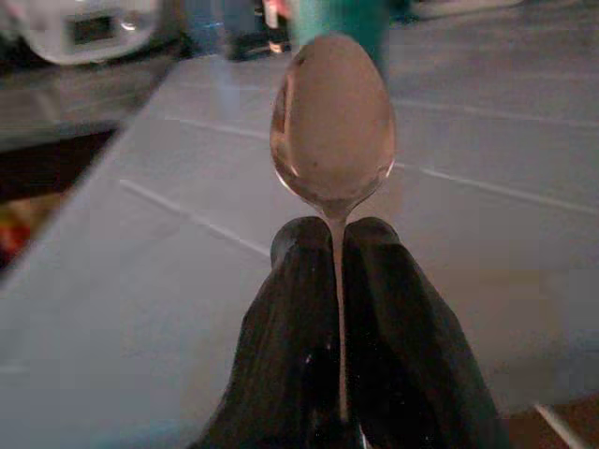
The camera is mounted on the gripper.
Q1. What is the depth value of the spoon at x=332, y=131? Report lengths in millimeters.
A1. 117 mm

Q2. What's the range from the camera to point x=560, y=129? Report lengths in millimeters.
A2. 260 mm

Q3. Is point x=370, y=253 set back farther from the camera than point x=51, y=435?
A3. No

Q4. What's the distance to point x=348, y=54 from the camera position? Report lengths in millimeters.
A4. 119 mm

Q5. how far between point x=451, y=130 and the spoon at x=332, y=131
Report lengths in millimeters.
A5. 198 mm

